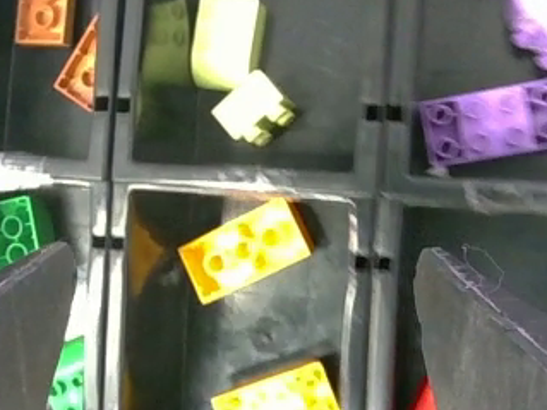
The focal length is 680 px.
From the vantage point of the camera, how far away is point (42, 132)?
39.5cm

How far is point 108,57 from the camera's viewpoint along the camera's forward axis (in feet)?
0.986

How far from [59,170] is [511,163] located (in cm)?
21.7

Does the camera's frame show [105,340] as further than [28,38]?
No

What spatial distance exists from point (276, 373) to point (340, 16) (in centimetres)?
19.3

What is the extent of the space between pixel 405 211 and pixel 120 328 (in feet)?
0.450

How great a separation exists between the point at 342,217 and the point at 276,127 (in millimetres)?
58

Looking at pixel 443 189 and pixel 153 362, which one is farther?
pixel 153 362

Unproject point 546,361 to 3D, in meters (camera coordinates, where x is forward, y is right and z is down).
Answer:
(0.087, 0.035, 0.020)

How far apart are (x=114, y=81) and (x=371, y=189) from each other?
12.5 cm

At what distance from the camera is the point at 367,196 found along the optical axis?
0.884 ft

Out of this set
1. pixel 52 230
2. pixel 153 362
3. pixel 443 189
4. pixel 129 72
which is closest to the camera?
pixel 443 189

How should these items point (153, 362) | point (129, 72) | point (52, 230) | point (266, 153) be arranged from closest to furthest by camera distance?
point (129, 72)
point (153, 362)
point (266, 153)
point (52, 230)

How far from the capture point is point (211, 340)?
0.377 meters

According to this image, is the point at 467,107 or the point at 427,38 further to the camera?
the point at 427,38

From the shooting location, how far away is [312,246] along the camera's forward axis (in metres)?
0.352

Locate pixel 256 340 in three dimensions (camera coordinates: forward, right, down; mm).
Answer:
(371, -9, 73)

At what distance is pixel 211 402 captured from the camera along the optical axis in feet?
1.182

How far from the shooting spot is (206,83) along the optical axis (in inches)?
14.03

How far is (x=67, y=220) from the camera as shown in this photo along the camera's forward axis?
1.299 ft

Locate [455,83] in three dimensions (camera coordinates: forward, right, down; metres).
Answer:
(0.340, 0.092, -0.062)

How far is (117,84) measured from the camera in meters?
0.301

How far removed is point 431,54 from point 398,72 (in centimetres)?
8.0
